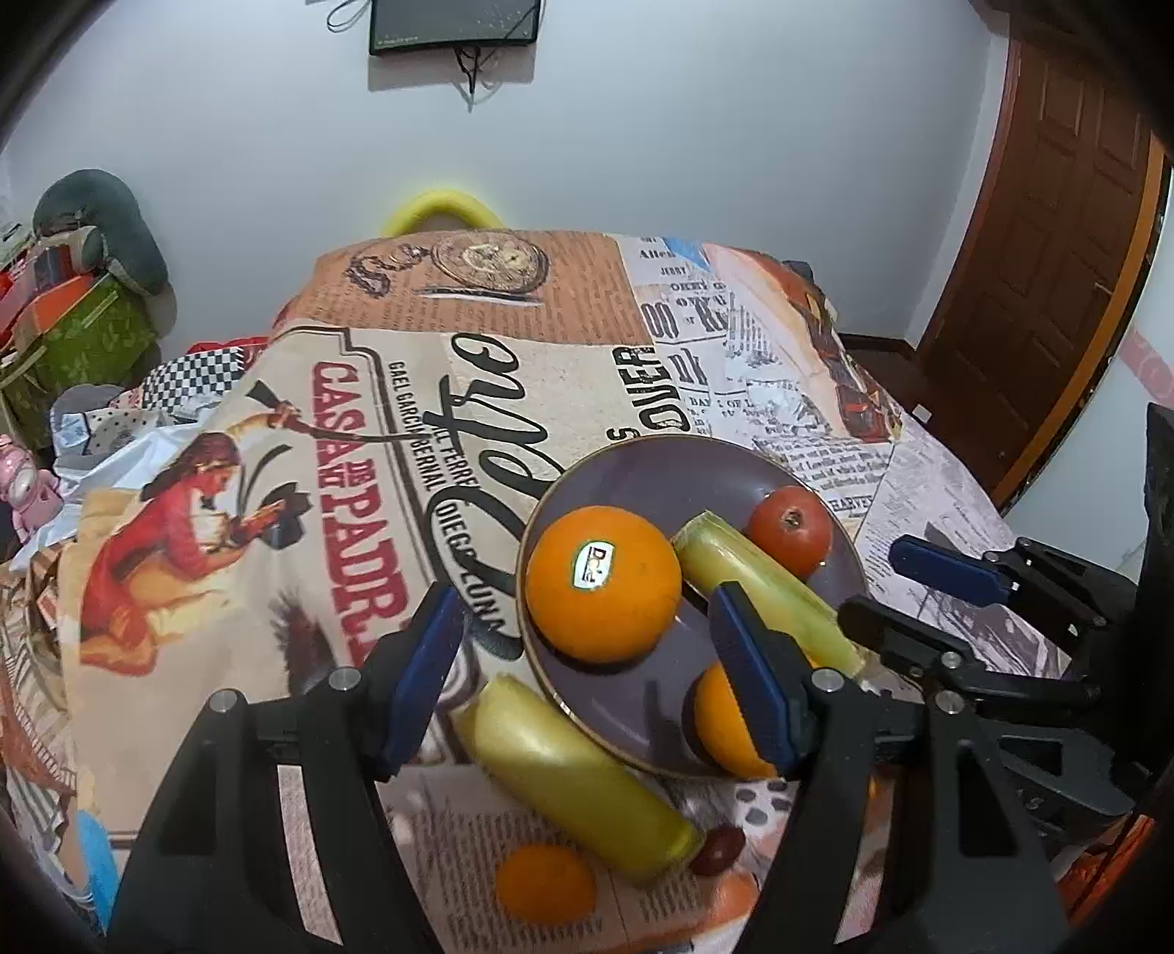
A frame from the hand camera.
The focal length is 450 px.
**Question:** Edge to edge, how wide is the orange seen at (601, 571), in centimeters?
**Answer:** 6

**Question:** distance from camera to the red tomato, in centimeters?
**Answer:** 21

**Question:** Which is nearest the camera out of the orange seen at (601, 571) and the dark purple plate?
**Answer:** orange

